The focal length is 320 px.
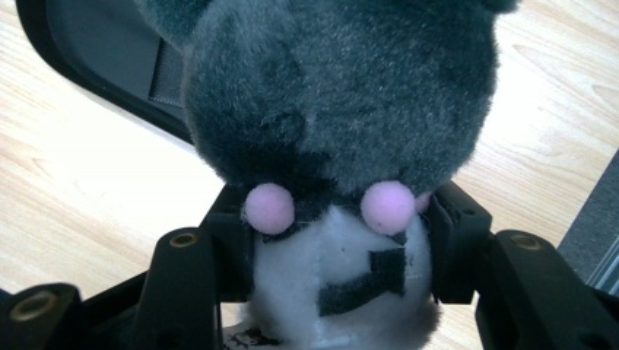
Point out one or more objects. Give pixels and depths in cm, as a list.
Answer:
- toy [329, 131]: 6.7 cm

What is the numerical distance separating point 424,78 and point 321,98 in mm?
21

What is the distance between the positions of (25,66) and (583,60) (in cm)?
50.7

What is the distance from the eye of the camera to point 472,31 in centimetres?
6.3

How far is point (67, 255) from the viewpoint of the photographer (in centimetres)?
31.5

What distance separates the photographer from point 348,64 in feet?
0.20

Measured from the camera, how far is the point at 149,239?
0.31 metres

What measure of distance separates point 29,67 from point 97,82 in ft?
0.23

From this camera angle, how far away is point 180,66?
11.37 inches

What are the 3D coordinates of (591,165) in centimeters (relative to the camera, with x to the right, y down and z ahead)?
(25.1, -0.8, 28.0)

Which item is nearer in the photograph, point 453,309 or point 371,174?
point 371,174

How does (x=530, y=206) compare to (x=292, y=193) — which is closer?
(x=292, y=193)

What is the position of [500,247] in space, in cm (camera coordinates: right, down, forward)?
(4.2, 1.6, 6.9)

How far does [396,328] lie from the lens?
0.08 m

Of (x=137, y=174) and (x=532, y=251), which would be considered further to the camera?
(x=137, y=174)

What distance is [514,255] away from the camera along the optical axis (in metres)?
0.07

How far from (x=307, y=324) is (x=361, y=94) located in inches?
2.09

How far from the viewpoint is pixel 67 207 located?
0.31 metres
